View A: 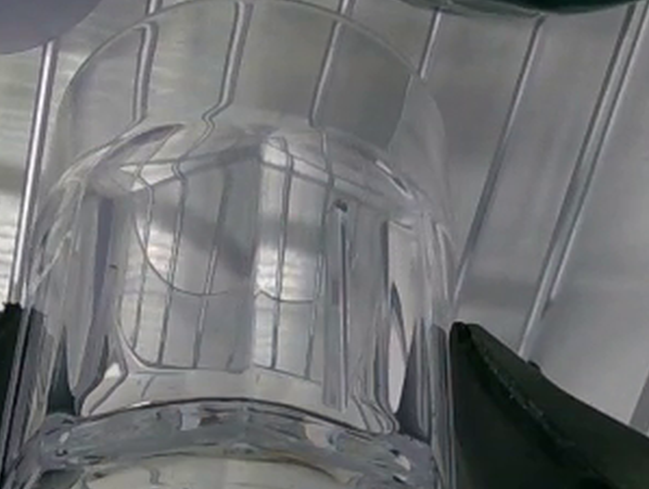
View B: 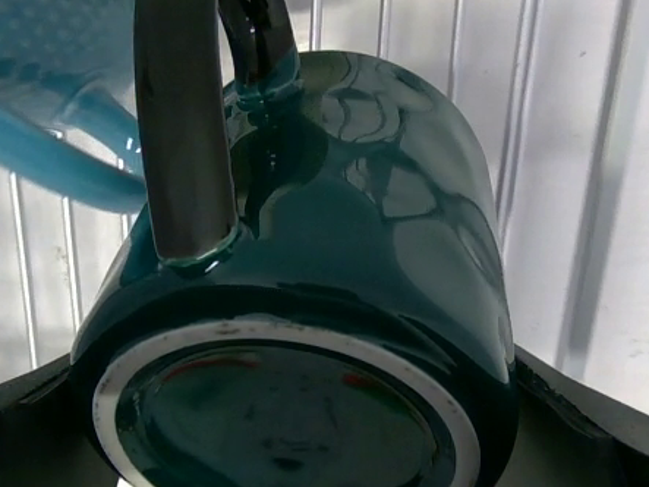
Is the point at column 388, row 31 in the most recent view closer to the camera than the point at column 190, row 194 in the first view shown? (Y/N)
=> N
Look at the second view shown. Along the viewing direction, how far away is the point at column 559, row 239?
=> ~0.257 m
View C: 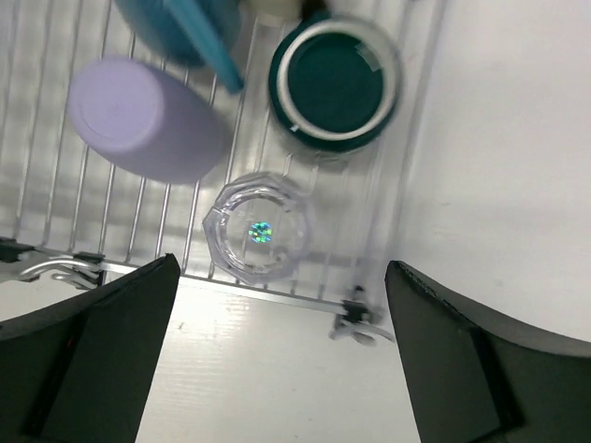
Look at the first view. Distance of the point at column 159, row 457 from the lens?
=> ~0.112 m
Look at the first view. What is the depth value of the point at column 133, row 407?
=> ~0.114 m
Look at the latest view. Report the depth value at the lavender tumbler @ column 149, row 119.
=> ~0.195 m
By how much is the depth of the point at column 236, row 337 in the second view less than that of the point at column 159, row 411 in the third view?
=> 0.283 m
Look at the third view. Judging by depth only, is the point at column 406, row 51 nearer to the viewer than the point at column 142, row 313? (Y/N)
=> N
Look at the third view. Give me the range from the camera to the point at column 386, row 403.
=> ~0.371 m
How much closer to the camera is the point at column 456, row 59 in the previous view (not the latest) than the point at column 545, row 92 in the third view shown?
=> 0.110 m
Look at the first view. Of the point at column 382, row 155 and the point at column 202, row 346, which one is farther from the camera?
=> the point at column 382, row 155
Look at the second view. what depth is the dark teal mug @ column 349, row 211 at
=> ~0.092 m
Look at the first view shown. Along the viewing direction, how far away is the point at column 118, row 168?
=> ~0.136 m
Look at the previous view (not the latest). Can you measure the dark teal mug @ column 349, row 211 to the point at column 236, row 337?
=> ~0.027 m
